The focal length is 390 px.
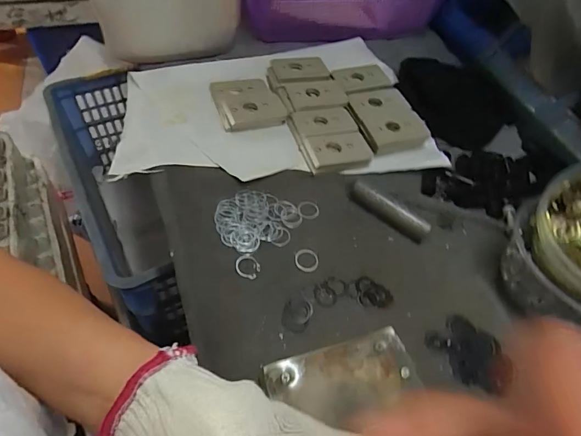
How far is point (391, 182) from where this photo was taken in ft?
1.527

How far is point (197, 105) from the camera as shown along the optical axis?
20.19 inches

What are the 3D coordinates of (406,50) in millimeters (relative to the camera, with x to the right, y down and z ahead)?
(205, -296, 691)

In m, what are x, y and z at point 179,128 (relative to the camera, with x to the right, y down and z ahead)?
(-0.138, -0.111, 0.487)

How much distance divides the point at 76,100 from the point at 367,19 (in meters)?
0.558

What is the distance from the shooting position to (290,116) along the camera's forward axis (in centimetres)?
50.8

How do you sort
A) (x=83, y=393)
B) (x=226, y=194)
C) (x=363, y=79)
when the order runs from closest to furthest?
(x=83, y=393) → (x=226, y=194) → (x=363, y=79)

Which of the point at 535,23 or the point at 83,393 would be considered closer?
the point at 83,393

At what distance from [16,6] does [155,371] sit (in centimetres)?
165.2

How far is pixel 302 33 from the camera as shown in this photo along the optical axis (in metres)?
0.627

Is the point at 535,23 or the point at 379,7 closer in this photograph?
the point at 535,23

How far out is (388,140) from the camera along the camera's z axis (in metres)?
0.492

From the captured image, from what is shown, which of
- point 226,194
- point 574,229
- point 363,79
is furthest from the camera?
point 363,79

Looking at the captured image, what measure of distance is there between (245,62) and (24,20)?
4.176 feet

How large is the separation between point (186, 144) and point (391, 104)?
0.881 feet

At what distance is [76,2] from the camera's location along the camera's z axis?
4.457ft

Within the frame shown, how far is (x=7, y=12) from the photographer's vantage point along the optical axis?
4.490 feet

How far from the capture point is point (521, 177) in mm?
500

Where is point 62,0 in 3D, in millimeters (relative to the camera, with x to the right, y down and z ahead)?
(-791, -754, 1359)

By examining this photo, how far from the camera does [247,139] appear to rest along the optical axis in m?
0.493

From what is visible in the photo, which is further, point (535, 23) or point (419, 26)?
point (419, 26)

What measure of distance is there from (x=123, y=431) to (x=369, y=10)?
0.632 metres

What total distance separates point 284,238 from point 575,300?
0.846 ft
